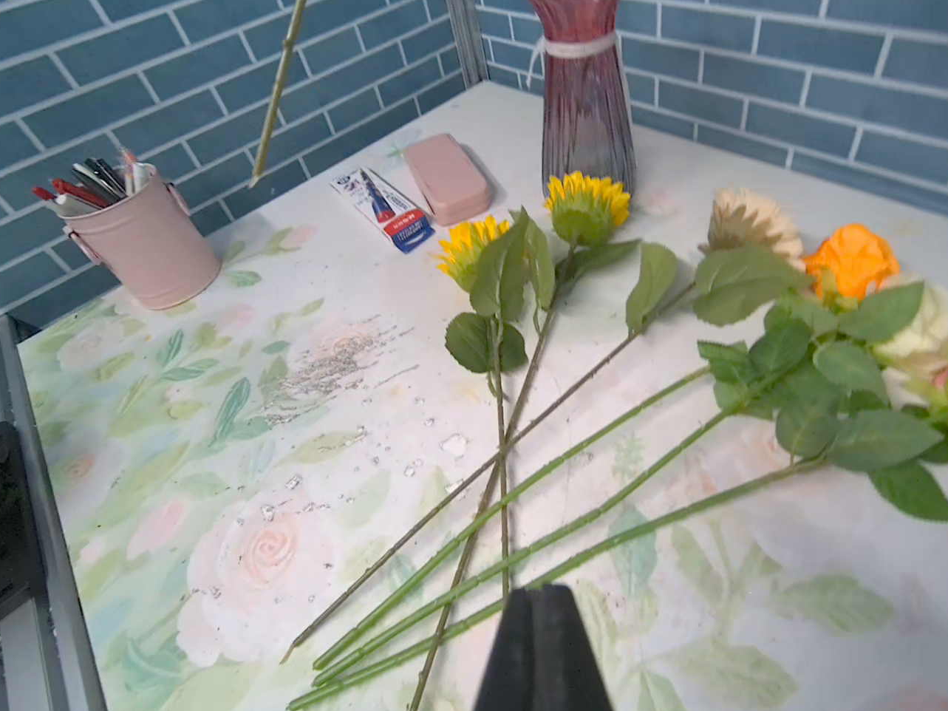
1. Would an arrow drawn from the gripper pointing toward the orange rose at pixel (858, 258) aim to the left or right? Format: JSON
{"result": "right"}
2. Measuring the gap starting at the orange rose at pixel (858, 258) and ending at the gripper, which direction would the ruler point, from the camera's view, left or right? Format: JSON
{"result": "left"}
